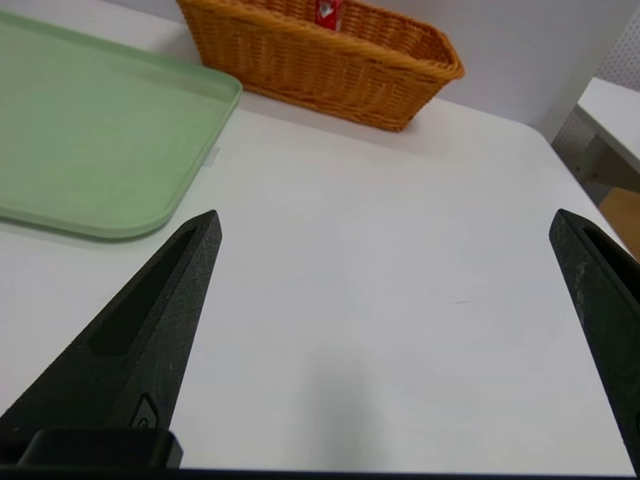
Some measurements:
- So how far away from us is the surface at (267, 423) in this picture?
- 19.6 centimetres.
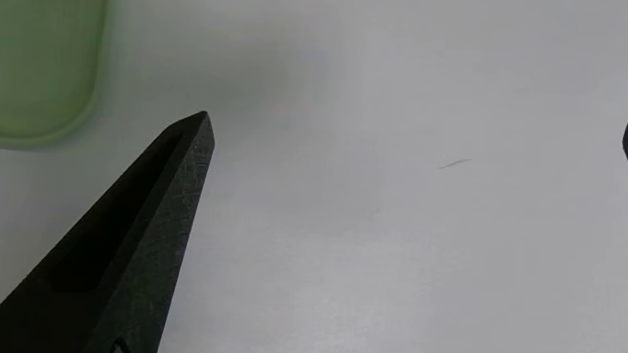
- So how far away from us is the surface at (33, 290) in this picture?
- 7.7 centimetres.
